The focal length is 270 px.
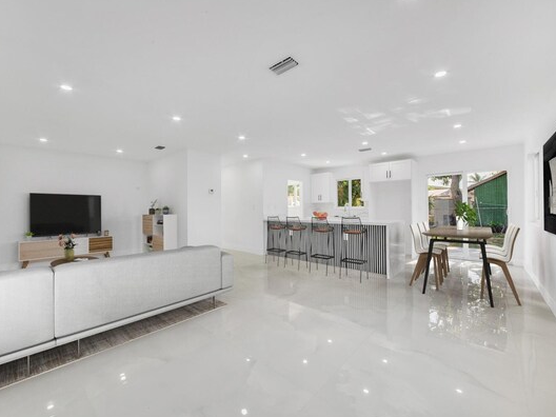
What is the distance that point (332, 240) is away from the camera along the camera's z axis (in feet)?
18.6

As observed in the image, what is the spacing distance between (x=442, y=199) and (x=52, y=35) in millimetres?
7845

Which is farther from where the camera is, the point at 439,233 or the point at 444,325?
the point at 439,233

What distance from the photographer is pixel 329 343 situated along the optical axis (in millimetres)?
2501

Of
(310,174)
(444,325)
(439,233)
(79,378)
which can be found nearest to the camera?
(79,378)

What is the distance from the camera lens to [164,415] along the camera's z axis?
1.57 metres

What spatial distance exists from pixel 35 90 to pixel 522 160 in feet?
28.1

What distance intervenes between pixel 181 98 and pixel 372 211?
6115 millimetres

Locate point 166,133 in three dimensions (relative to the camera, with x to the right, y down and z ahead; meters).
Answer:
(-2.04, -1.37, 4.74)

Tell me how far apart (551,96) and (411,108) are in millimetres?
1519

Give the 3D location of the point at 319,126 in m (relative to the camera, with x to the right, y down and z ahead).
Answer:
(0.69, -1.39, 4.63)

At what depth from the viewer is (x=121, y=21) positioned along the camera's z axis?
75.6 inches

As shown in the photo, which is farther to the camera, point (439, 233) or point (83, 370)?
point (439, 233)

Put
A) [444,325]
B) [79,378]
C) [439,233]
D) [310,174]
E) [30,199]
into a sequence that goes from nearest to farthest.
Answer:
[79,378]
[444,325]
[439,233]
[30,199]
[310,174]

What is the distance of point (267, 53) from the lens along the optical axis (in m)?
2.41

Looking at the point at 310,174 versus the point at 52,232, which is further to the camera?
the point at 310,174

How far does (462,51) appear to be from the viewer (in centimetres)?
251

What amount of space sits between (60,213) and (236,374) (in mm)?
6177

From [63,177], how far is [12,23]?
5290 mm

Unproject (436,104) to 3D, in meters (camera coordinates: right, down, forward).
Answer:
(2.11, -1.39, 3.77)

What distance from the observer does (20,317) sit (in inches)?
73.2

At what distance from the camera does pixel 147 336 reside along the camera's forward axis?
254 cm

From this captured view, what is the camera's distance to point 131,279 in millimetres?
2486
